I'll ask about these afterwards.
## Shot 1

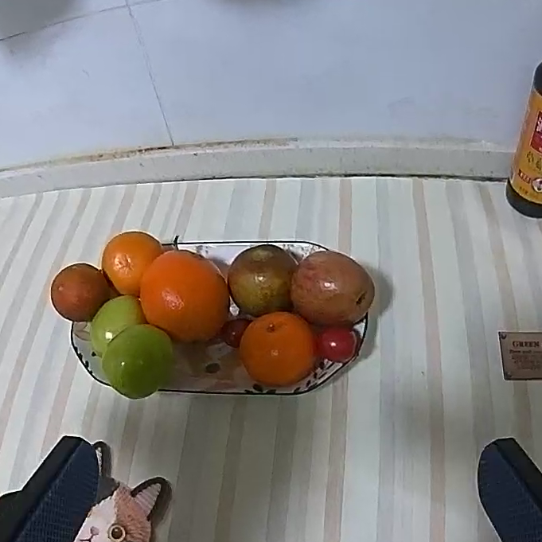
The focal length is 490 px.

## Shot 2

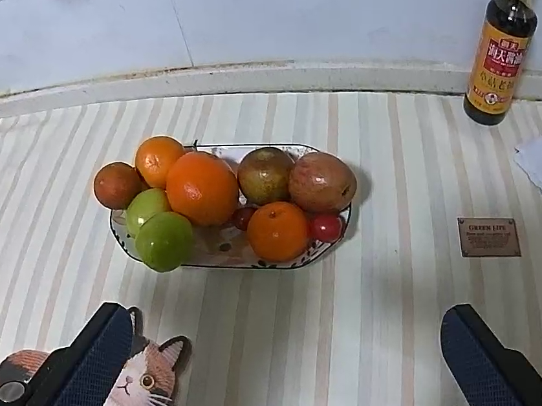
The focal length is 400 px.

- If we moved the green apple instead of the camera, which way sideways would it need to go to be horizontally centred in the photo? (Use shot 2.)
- Right
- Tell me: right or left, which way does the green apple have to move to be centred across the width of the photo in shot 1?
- Right
